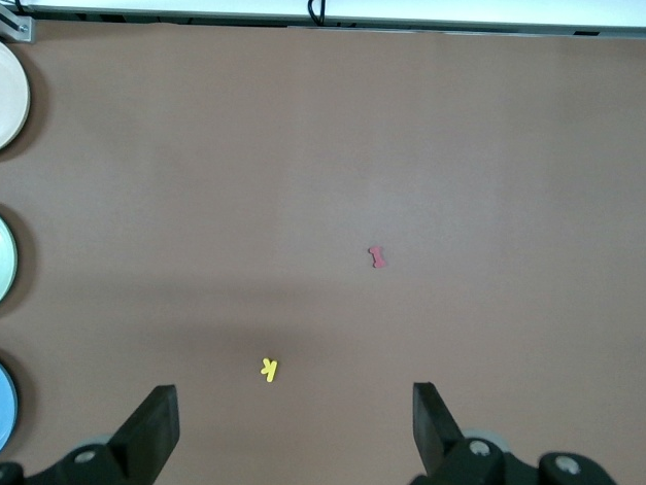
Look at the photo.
So how far is the spot at 401,304 from the spot at 219,253, in cm? Number only. Answer: 29.3
How far away from the viewer does the spot at 435,138 sit, in cm? Number only. Answer: 61.5
What distance is the spot at 466,311 from the camera at, in cm? Number only. Answer: 61.2
How far back from the lens is the spot at 125,287, in cm? Number only. Answer: 63.2
please estimate depth for the spot at 401,304
Measure in cm. Number only. Answer: 61.6
If I'm looking through this camera, how far away is the spot at 219,253, in cm? Number only. Answer: 62.7
